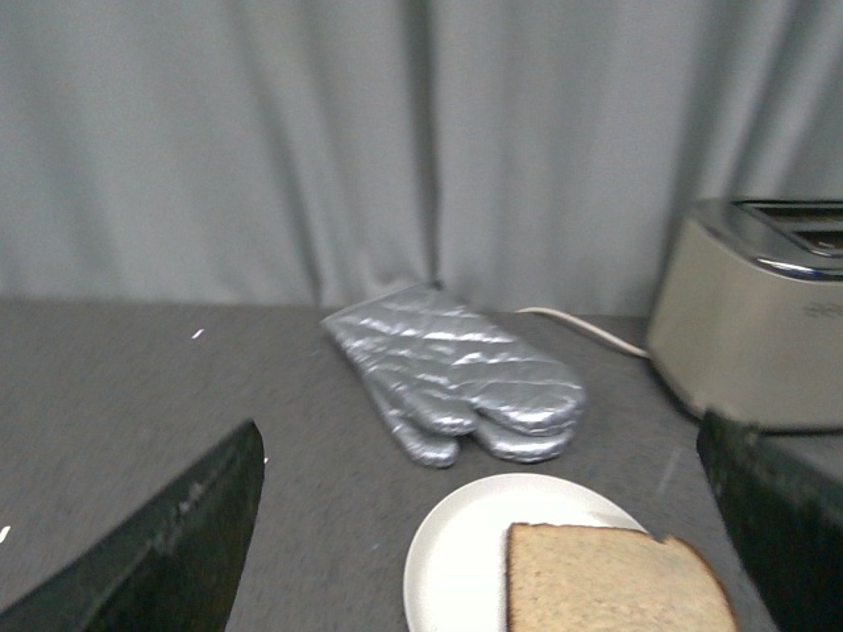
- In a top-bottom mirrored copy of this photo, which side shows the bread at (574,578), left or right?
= right
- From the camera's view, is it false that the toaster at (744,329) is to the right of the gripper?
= no
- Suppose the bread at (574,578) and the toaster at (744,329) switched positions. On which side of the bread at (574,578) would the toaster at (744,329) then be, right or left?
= left
